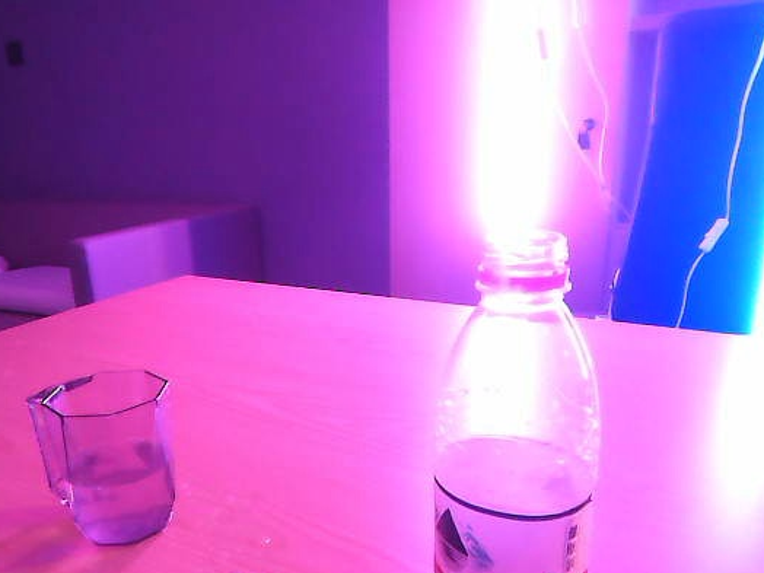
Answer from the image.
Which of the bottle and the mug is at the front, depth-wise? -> I'd say the bottle.
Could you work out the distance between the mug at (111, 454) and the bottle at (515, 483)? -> 10.6 in
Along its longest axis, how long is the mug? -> 4.7 in end to end.
